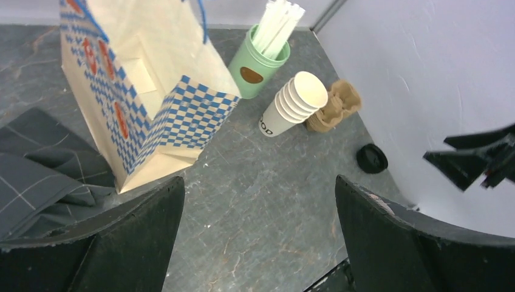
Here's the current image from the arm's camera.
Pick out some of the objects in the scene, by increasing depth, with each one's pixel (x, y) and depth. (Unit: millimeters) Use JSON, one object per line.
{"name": "dark gray cloth", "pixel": [51, 178], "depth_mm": 345}
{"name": "stacked white paper cups", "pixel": [304, 94], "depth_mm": 559}
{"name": "blue checkered paper bag", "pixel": [149, 85], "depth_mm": 575}
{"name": "green cup", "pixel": [249, 69], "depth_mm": 597}
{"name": "black plastic lid", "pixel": [370, 158], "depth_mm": 812}
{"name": "brown cardboard cup carrier", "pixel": [344, 101], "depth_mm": 821}

